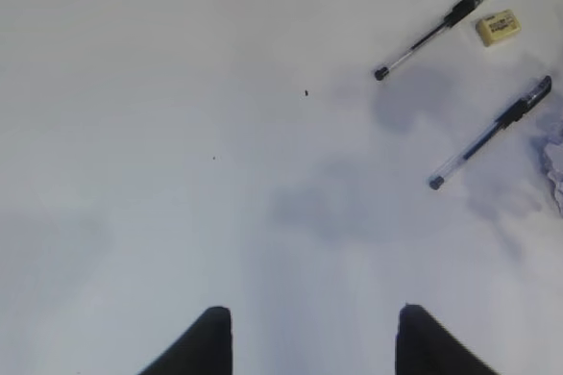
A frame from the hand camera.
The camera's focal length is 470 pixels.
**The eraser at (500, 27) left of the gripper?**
Nope

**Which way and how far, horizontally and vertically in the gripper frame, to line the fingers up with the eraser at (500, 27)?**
Right by 0.160 metres, up by 0.076 metres

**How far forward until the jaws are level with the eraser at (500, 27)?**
0.336 metres

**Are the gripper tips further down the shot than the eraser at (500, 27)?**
Yep

